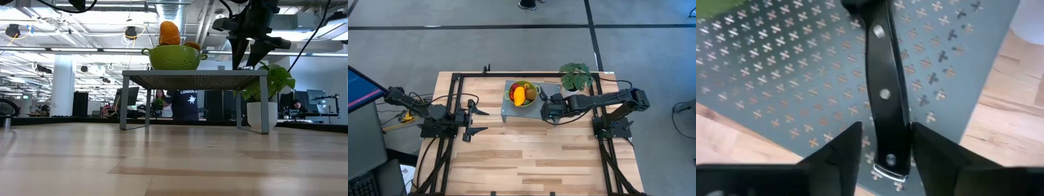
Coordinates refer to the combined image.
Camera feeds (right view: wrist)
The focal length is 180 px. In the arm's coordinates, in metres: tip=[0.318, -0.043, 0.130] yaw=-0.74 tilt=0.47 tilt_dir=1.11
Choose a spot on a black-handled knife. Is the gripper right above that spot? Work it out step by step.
Black-handled knife: pixel (886, 93)
Where the gripper would land: (888, 129)
Gap right in the image ≈ -0.001 m
Gap up in the image ≈ 0.021 m
Image right, in the arm's axes = (cos(yaw), sin(yaw)) = (cos(-0.74), sin(-0.74)) = (0.738, -0.674)
Image up, in the arm's axes = (-sin(yaw), cos(yaw)) = (0.674, 0.738)
Move = gap right · image right + gap up · image up = -0.001 · (0.738, -0.674) + 0.021 · (0.674, 0.738) = (0.013, 0.016) m
Goal = tip + move = (0.318, -0.043) + (0.013, 0.016) = (0.331, -0.027) m
Length of the move = √(0.013² + 0.016²) = 0.021 m
Lined up (within 0.02 m)? 0.021 ≥ 0.02, so no
